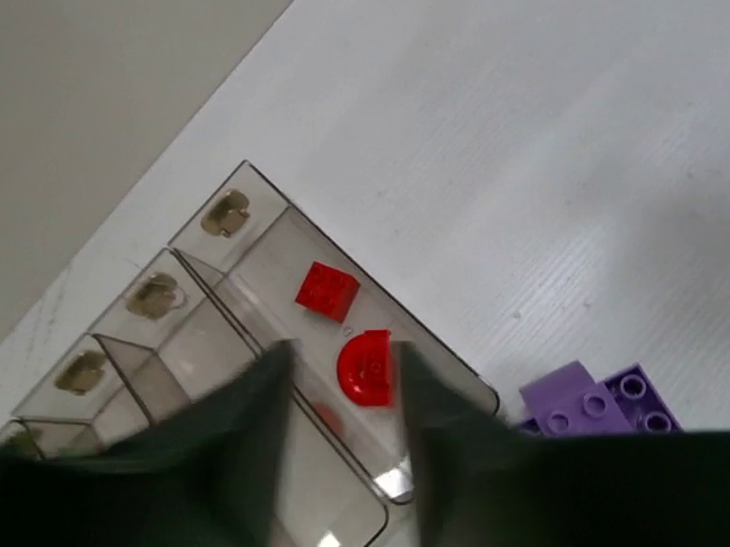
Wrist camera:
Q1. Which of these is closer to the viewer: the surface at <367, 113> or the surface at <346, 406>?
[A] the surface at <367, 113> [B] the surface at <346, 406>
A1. [B]

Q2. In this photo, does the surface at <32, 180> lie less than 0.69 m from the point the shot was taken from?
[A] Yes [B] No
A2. [A]

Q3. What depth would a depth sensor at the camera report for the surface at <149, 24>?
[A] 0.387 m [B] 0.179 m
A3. [A]

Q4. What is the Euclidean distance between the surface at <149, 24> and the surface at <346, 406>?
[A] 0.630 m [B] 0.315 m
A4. [B]

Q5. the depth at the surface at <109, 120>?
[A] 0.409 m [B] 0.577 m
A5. [A]

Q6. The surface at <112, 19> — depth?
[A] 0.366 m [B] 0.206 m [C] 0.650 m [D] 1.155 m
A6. [A]

